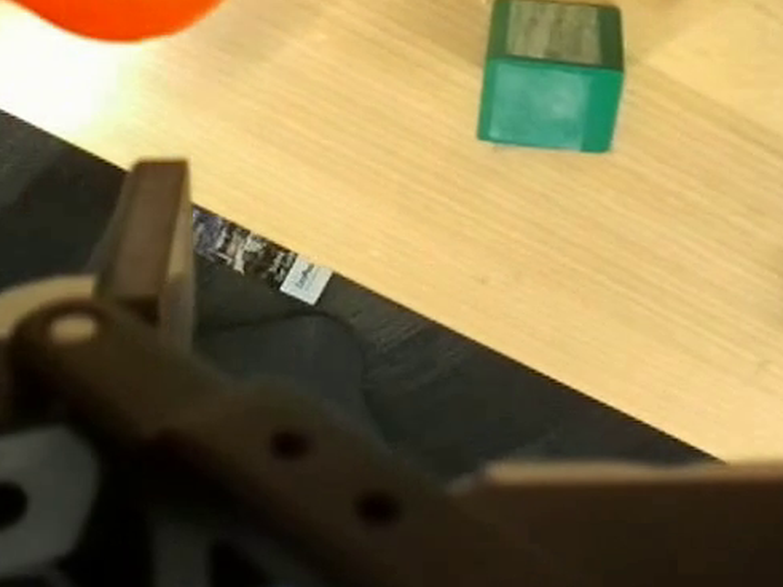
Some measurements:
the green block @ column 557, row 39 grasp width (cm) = 4
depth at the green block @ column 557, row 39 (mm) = 320
